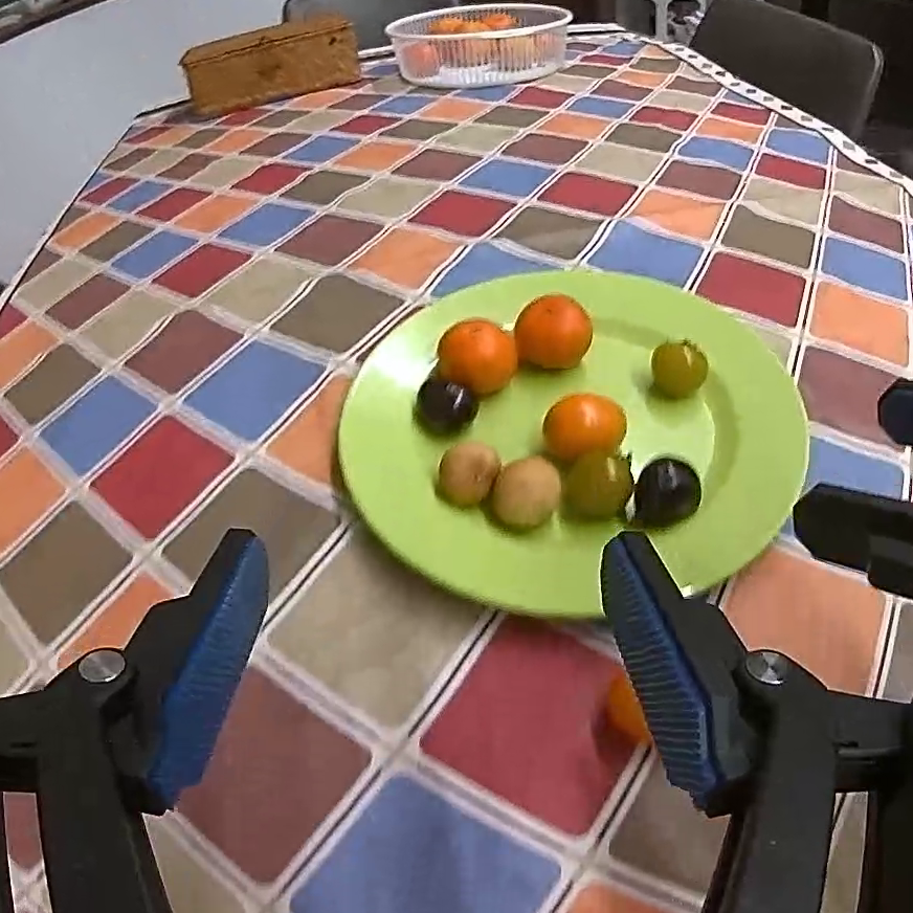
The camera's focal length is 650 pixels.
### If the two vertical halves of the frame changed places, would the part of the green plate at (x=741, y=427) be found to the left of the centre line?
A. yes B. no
A

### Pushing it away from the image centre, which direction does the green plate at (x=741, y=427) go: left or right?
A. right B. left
A

